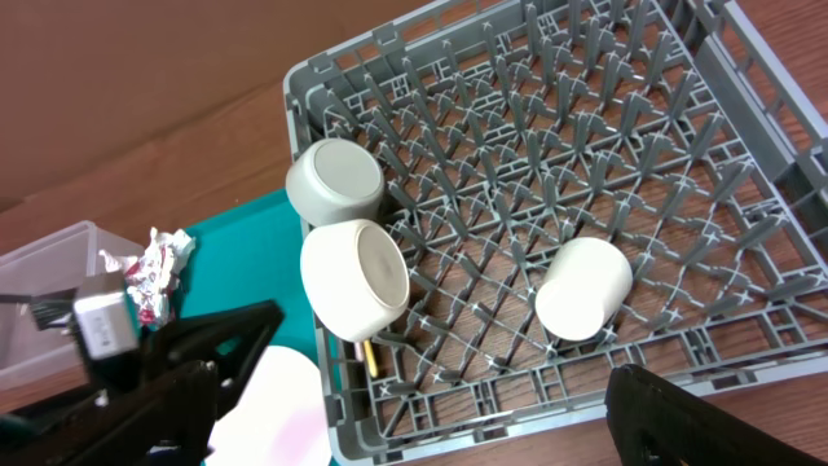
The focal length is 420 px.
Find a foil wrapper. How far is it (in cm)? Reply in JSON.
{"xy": [150, 271], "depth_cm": 59.0}
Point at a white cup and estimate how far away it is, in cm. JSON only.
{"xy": [588, 280], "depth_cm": 34.8}
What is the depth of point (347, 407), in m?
0.423
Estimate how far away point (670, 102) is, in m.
0.457
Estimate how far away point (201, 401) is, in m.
0.090
